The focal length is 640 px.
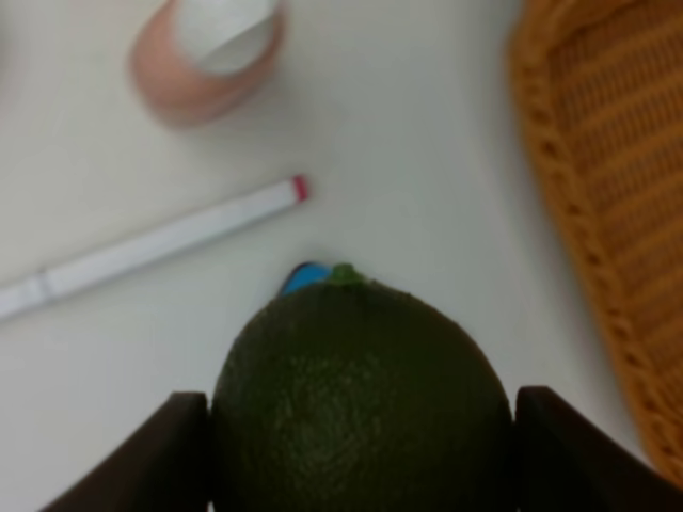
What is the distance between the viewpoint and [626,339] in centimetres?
33.2

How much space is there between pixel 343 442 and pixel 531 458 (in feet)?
0.110

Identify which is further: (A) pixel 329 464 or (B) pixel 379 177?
(B) pixel 379 177

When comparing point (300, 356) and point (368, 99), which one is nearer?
point (300, 356)

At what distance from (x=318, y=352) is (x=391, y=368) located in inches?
0.47

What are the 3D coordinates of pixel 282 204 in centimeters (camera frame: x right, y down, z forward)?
(-2.8, -2.8, 31.0)

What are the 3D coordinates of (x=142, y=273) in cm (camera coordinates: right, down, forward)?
(-9.3, 0.6, 30.1)

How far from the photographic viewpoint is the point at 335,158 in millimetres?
316

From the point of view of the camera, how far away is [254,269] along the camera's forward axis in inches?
12.36

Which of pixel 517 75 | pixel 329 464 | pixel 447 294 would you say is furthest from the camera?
pixel 447 294

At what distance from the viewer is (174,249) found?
0.301m

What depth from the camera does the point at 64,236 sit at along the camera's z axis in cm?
28.8

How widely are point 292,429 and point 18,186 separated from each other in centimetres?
23.0

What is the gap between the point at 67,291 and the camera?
292 mm

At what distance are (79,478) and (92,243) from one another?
0.115 metres

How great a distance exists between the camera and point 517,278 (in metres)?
0.360

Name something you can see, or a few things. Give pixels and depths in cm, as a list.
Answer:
- dark green fruit [363,396]: 9.9 cm

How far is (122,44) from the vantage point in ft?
0.914
